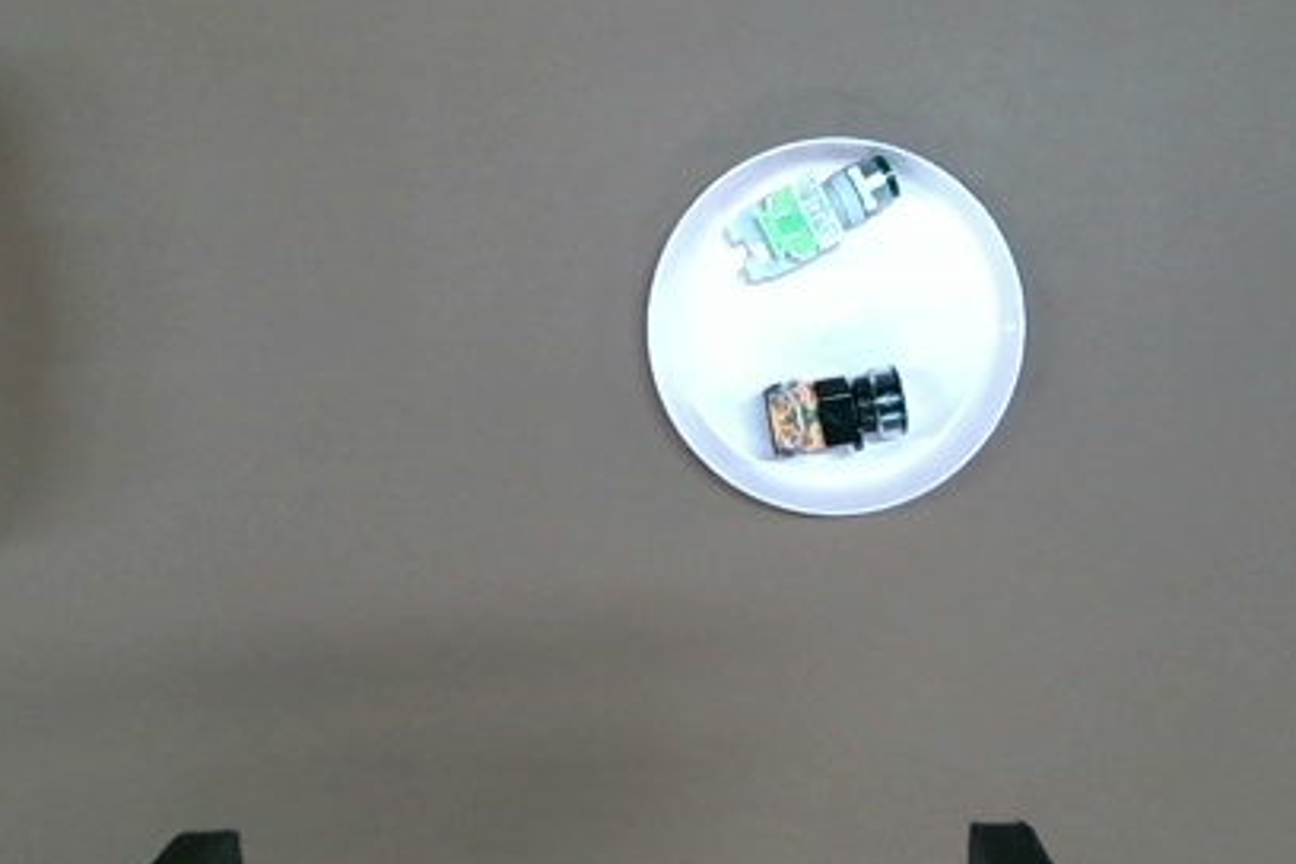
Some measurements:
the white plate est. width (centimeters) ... 18.4
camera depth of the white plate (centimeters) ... 61.3
